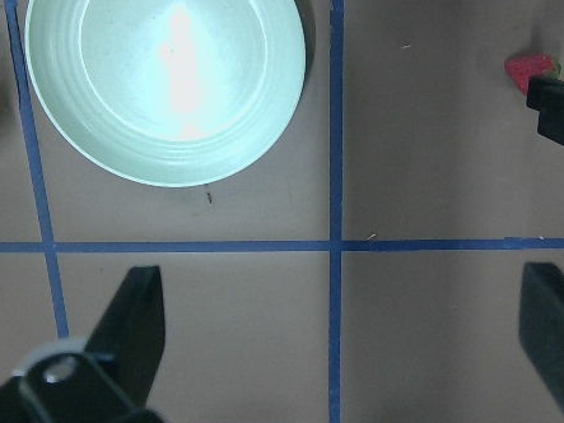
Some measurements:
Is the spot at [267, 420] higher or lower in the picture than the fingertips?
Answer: lower
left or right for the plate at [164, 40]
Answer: left
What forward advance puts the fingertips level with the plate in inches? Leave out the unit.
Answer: 11.2
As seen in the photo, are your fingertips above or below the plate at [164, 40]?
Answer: below
